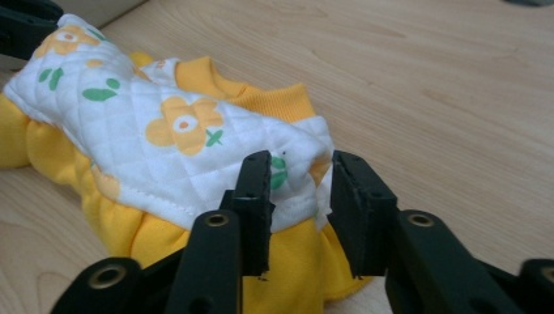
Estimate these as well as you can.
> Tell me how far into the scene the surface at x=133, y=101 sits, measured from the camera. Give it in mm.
96 mm
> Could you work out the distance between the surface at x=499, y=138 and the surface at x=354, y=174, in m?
0.133 m
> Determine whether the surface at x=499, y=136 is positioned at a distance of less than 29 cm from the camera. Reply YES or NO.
YES
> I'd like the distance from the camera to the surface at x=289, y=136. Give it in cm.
9.2 cm
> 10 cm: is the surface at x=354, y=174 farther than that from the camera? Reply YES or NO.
NO
